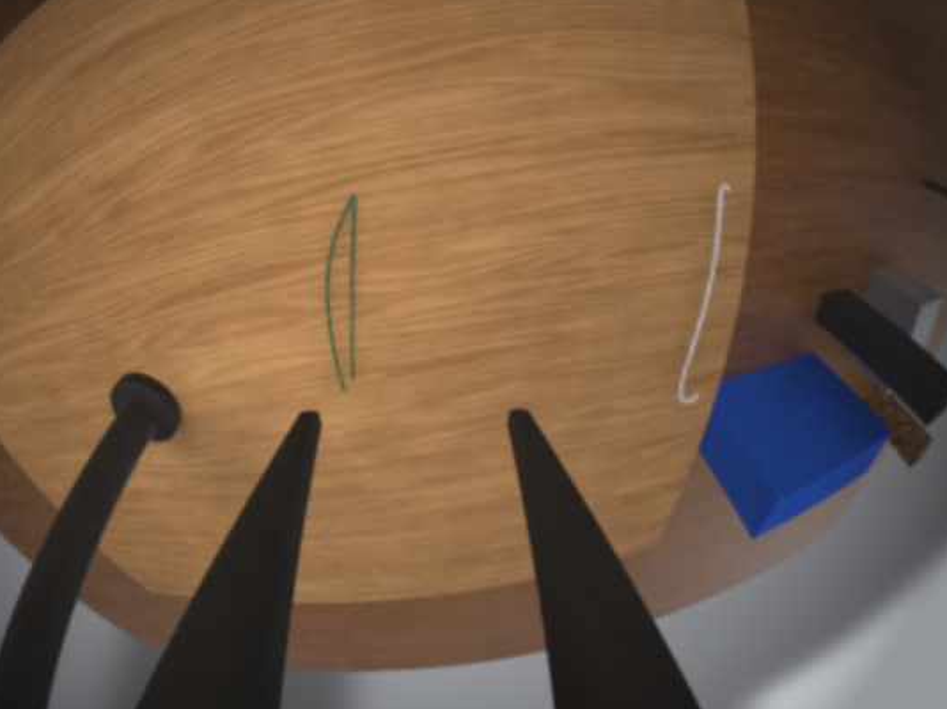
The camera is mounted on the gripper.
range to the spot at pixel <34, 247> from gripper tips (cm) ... 44.3
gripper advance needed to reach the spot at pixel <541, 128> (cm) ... 21.7
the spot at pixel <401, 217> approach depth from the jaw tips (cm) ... 21.0
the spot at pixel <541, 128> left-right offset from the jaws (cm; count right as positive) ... 9.7
